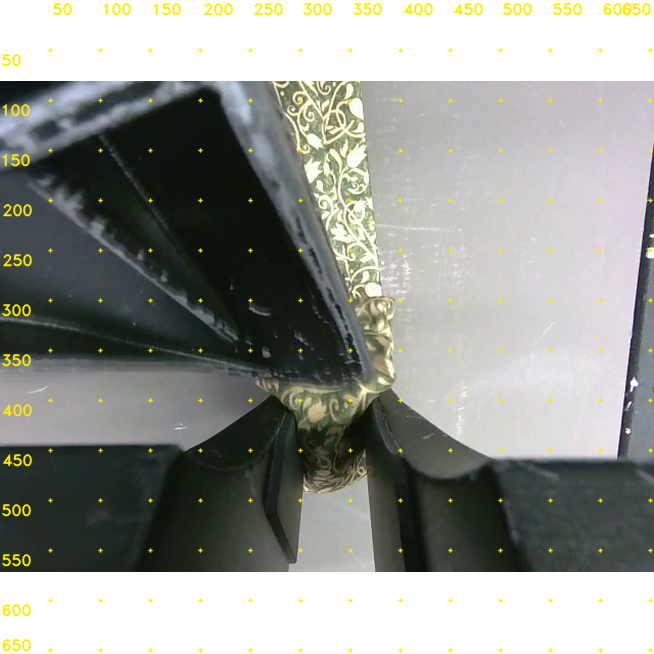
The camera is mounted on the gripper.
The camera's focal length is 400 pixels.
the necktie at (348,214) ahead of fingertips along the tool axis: 1.3 inches
